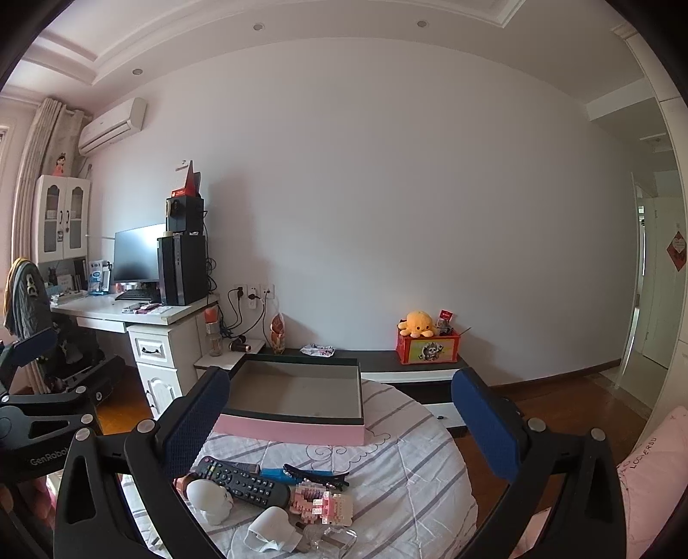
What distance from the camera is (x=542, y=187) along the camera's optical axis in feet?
4.50

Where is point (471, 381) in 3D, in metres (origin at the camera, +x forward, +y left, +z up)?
(0.094, -0.053, -0.035)

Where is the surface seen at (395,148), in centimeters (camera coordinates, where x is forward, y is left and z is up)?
(138.4, -33.5, 86.5)

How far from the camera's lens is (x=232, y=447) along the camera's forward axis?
14.41 inches

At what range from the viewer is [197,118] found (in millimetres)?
1357

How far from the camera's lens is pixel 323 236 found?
1482 mm

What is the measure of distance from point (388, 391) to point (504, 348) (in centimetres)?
146.6

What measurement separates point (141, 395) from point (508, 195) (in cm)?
292.6

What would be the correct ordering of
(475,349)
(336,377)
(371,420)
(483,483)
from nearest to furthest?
(371,420), (336,377), (483,483), (475,349)

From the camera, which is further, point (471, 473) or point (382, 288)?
point (382, 288)

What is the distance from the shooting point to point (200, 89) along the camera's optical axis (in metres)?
1.31

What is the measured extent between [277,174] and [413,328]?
3.815 ft

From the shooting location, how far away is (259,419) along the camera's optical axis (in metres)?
0.39

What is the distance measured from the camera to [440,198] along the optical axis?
142.7 centimetres

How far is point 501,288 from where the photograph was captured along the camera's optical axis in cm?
150.3

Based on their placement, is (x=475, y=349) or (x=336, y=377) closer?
(x=336, y=377)

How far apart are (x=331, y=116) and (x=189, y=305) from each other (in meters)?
1.36
